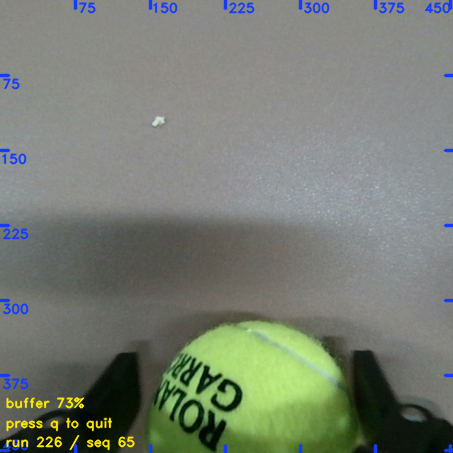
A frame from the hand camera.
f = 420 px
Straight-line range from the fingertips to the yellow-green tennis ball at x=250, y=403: 5.6 cm.
